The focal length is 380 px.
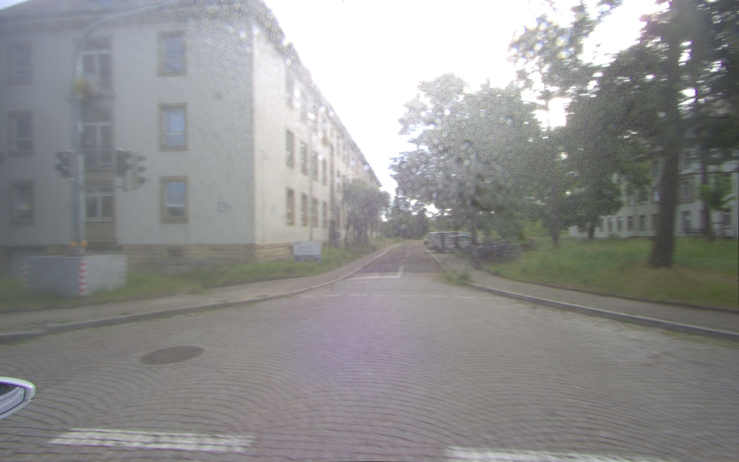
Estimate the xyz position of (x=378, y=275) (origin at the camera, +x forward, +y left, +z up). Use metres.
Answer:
(15.04, -0.35, -1.41)

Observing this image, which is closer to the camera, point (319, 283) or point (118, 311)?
point (118, 311)

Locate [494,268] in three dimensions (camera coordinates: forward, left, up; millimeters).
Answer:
(15786, -5208, -1233)

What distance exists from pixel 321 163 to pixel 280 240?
11473 mm

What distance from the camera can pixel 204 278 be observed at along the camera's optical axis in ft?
52.6

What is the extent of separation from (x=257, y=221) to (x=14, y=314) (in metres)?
11.3

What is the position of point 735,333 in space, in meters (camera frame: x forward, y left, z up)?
(6.00, -5.80, -1.45)

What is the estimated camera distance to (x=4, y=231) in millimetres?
19883

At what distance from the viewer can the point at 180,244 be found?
18695mm

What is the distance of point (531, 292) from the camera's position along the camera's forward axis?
397 inches

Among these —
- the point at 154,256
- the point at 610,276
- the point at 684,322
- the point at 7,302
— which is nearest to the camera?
the point at 684,322

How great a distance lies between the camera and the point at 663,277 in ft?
35.6

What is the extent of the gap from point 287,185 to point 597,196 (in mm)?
42732

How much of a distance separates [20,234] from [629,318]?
2644cm

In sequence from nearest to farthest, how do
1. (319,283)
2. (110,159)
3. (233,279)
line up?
1. (319,283)
2. (233,279)
3. (110,159)

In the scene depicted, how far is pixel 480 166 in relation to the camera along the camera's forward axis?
22880 millimetres

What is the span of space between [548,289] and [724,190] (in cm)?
1855

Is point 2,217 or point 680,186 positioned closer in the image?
point 680,186

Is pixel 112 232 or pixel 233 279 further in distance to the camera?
pixel 112 232

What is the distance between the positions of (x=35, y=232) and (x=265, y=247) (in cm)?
1206

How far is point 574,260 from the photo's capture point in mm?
13656

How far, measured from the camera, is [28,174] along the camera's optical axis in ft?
64.5

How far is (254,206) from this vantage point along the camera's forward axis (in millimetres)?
18308
